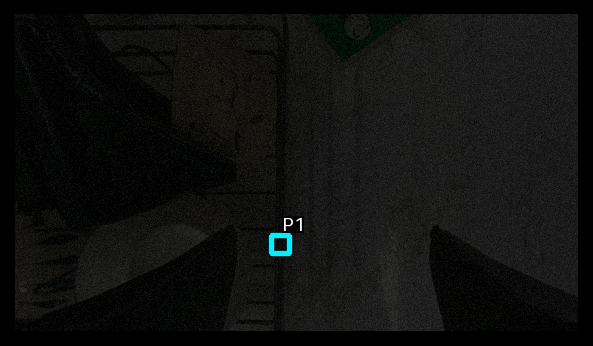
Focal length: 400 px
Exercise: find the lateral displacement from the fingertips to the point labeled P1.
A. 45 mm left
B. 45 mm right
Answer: A. 45 mm left
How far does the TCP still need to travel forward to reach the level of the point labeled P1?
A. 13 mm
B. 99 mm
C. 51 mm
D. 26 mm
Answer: B. 99 mm
